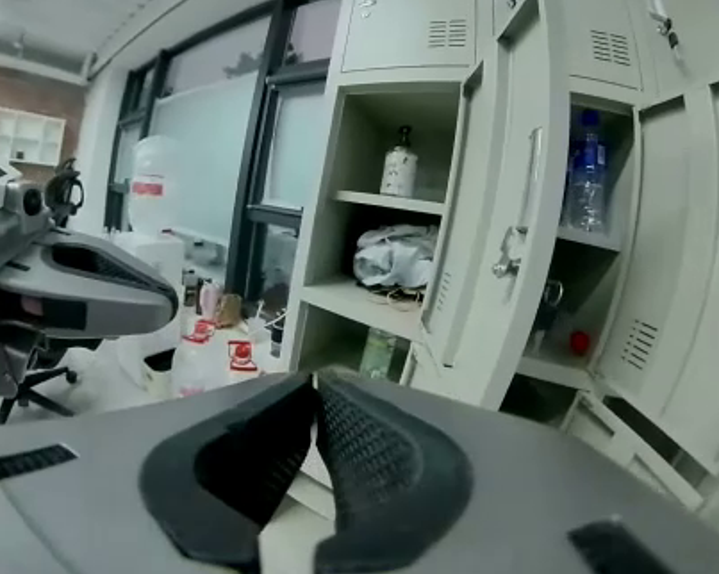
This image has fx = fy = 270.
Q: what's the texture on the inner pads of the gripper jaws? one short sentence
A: The black pads have a raised, bumpy grid-like texture.
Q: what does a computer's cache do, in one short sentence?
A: It keeps frequently used data close at hand so it can be accessed faster.
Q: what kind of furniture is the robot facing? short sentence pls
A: It's facing a set of pale metal lockers with several doors open.
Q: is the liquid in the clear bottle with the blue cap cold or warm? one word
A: Unknown
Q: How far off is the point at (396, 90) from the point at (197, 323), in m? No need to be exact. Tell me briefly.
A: Just about 1.31 m.
